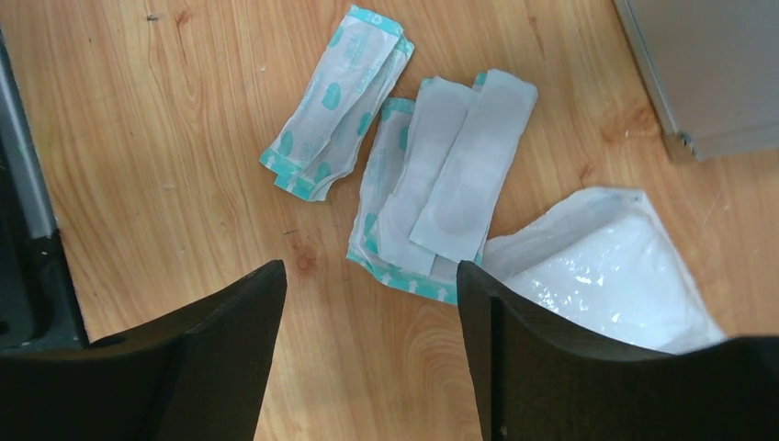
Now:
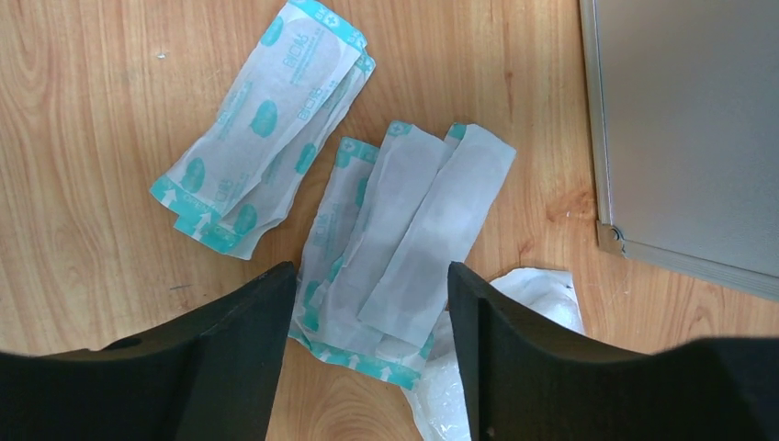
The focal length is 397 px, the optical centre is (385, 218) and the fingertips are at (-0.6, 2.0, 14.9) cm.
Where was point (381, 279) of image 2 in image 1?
[426, 206]
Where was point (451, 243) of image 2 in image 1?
[486, 169]
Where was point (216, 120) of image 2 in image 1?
[299, 103]
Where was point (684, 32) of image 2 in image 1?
out of view
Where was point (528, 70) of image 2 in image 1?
[551, 9]
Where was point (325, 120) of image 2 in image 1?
[377, 91]
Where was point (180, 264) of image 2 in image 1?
[288, 214]
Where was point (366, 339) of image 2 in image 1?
[420, 261]
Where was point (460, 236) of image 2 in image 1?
[494, 162]
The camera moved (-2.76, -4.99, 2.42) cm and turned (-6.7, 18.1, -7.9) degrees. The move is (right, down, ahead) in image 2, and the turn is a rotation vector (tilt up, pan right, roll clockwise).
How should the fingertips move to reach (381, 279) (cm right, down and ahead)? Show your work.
In image 1: (426, 206)
Lens distortion: small
Corrected for the turn = (426, 206) rotated by (6.7, -18.1, 7.9) degrees = (304, 155)
Shift in y = 155 − 279 = -124 px
Pixels from centre = 155 − 218 = -63 px
Depth = (focal length × move down − pixels from centre × move ahead) ÷ shift = (397 × (-4.99) − (-63) × 2.42) ÷ (-124) = (-1981.03 − (-152.46)) ÷ (-124) = -1828.57 ÷ (-124) = 14.7 cm
Right of the camera = (x − centre x) × depth ÷ focal length = (381 − 385) × 14.7 ÷ 397 = -0.1 cm
Down from the camera = (y − centre y) × depth ÷ focal length = (279 − 218) × 14.7 ÷ 397 = 2.3 cm
From the fingertips = (right, down, depth) − fingertips = (-0.1, 2.3, 14.7) − (-0.6, 2.0, 14.9) = (0.5, 0.3, -0.2) cm
If I closed now, would that point be between the fingertips? yes
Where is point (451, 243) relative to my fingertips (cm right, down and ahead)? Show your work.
In image 1: (486, 169)
Lens distortion: small
Corrected for the turn = (486, 169) rotated by (6.7, -18.1, 7.9) degrees = (368, 129)
Shift in y = 129 − 243 = -114 px
Pixels from centre = 129 − 218 = -89 px
Depth = (focal length × move down − pixels from centre × move ahead) ÷ shift = (397 × (-4.99) − (-89) × 2.42) ÷ (-114) = (-1981.03 − (-215.38)) ÷ (-114) = -1765.65 ÷ (-114) = 15.5 cm
Right of the camera = (x − centre x) × depth ÷ focal length = (451 − 385) × 15.5 ÷ 397 = 2.6 cm
Down from the camera = (y − centre y) × depth ÷ focal length = (243 − 218) × 15.5 ÷ 397 = 1.0 cm
From the fingertips = (right, down, depth) − fingertips = (2.6, 1.0, 15.5) − (-0.6, 2.0, 14.9) = (3.2, -1.0, 0.6) cm
If I closed now, would that point be between the fingertips? maybe
